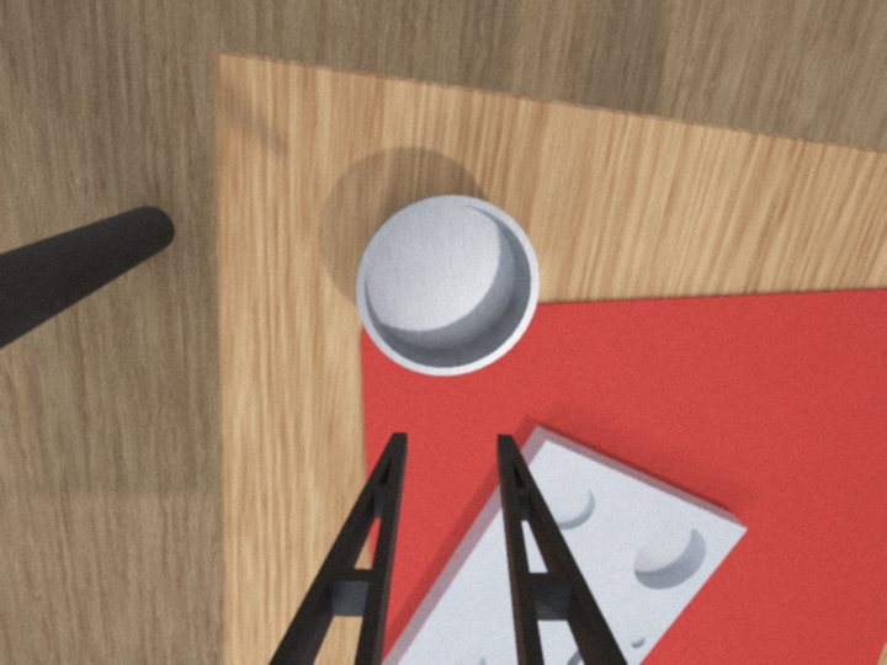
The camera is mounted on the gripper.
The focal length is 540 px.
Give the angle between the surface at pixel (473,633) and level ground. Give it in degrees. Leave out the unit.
0
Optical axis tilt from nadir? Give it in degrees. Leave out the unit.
22
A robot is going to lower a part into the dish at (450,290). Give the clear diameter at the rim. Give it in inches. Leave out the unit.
3
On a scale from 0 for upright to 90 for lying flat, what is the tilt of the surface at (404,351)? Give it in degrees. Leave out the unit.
5
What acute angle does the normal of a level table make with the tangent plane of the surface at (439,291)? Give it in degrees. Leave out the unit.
90
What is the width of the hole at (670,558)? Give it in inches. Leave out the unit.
2
